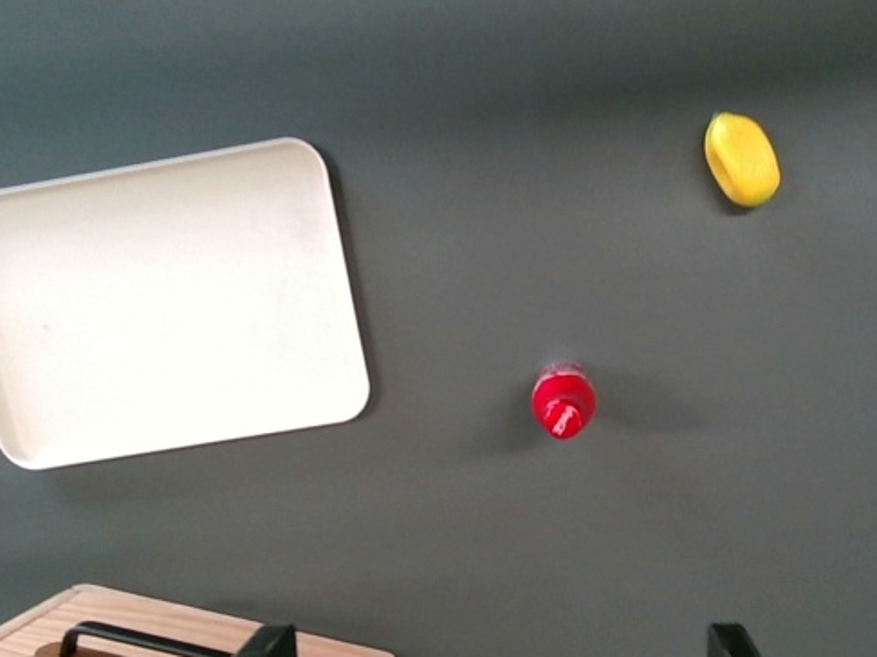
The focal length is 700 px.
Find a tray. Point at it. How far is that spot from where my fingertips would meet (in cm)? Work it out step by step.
Where the fingertips would meet: at (495, 637), depth ≈ 15.5 cm
Tray: at (156, 305), depth ≈ 65.4 cm
Forward = object depth - fingertip depth = 65.4 - 15.5 = 49.9 cm
Right of the fingertips ≈ -35.3 cm
Down from the fingertips ≈ -14.1 cm
Distance = √(forward² + right² + down²) = √(49.9² + (-35.3)² + (-14.1)²) = 62.7 cm
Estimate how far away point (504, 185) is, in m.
0.638
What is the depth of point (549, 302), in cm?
65.2
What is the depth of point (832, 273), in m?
0.646
